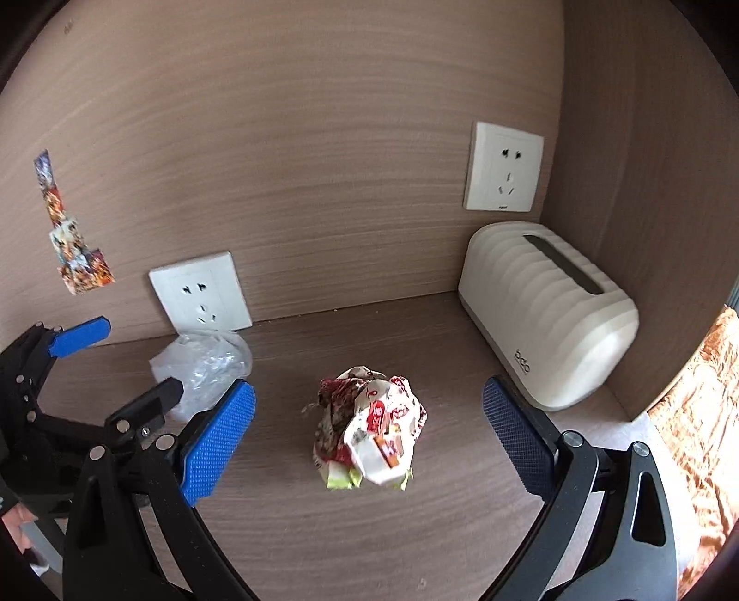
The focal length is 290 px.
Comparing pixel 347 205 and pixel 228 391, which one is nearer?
pixel 228 391

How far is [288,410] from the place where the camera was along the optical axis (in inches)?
7.92

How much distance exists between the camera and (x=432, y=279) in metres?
0.294

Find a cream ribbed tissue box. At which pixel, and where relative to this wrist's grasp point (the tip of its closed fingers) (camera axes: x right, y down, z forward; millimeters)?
(549,309), offset (125, -32, 41)

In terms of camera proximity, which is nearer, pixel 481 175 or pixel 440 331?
pixel 481 175

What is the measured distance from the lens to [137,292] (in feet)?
0.703

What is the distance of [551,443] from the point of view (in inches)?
2.50

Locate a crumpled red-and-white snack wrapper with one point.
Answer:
(369, 425)

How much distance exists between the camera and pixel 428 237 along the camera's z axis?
260mm

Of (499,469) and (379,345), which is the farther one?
(379,345)

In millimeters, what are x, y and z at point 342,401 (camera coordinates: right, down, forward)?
(-15, 57, 159)

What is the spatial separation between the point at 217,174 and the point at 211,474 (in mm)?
199

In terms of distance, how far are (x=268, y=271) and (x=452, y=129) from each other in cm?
20.2

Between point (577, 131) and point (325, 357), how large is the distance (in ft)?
1.087

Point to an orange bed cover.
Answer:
(702, 411)

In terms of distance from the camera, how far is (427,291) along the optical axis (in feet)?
0.998

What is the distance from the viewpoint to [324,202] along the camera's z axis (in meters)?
0.216

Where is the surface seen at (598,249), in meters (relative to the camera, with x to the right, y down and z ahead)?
(0.220, -0.052, 0.202)

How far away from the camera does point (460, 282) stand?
0.939ft

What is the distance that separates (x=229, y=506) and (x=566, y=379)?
248mm
